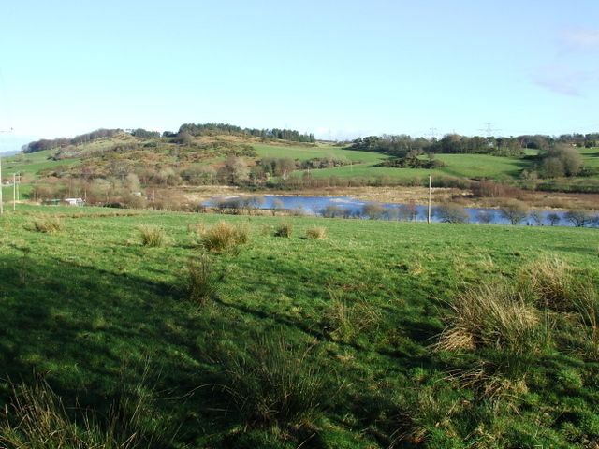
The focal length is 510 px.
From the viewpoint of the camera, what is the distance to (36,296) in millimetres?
7211

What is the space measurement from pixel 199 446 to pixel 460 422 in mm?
2293

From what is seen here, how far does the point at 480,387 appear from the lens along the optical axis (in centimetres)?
522

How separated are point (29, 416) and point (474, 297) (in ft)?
17.1

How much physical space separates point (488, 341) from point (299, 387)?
270cm

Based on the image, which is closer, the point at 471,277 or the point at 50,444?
the point at 50,444

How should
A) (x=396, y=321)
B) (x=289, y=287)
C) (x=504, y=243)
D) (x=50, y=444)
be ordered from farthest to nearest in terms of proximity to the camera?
(x=504, y=243) > (x=289, y=287) > (x=396, y=321) > (x=50, y=444)

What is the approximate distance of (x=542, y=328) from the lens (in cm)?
629

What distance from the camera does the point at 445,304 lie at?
7699mm

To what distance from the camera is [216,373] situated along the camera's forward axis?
5.28m

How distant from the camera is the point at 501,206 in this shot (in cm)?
6962

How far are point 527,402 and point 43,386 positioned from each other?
14.7ft

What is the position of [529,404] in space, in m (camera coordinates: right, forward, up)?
(2.24, 4.93, -1.75)

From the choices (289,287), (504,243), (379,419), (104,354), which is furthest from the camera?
(504,243)

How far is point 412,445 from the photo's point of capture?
4.25 m

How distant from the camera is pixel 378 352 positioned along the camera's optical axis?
6.05m

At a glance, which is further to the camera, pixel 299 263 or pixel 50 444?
pixel 299 263

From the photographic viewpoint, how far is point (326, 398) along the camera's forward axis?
4.76 metres

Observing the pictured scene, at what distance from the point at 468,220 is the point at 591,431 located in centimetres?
5682

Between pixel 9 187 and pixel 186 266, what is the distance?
265 ft

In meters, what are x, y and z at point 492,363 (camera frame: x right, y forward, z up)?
(2.10, 5.50, -1.51)

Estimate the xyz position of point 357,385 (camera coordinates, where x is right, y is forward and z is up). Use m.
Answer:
(0.60, 5.15, -1.64)

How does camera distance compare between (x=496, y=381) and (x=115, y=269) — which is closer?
(x=496, y=381)
